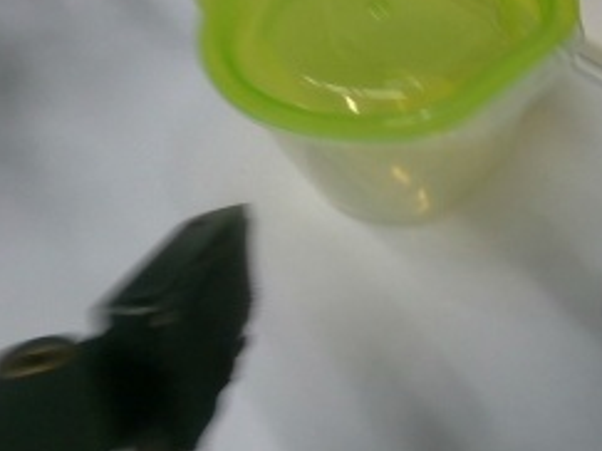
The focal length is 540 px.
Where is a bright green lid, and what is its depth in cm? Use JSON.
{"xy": [372, 30], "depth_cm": 16.1}
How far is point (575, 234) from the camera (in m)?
0.173
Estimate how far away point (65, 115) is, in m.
0.242
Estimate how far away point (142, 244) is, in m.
0.194
